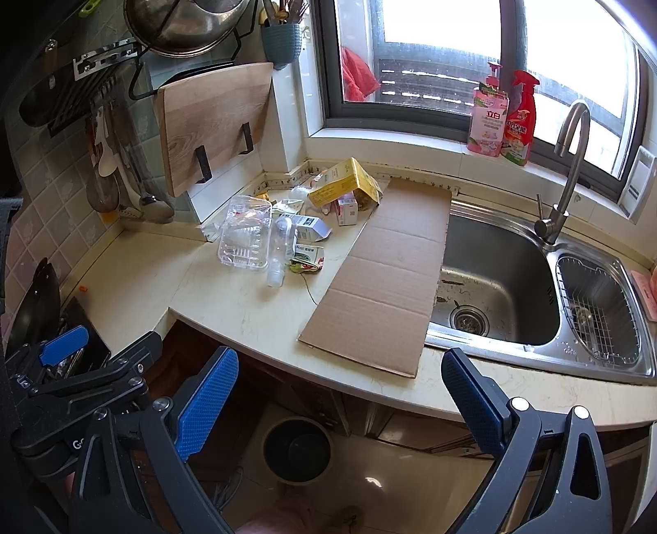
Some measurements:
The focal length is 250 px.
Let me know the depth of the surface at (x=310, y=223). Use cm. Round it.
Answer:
51
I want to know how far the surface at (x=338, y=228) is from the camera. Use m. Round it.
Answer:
0.55
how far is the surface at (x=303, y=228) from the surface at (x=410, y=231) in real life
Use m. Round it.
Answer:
0.22
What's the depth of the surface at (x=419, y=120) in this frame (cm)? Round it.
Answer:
66
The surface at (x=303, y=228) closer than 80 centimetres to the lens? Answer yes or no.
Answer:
yes
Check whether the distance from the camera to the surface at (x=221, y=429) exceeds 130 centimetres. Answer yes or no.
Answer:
no
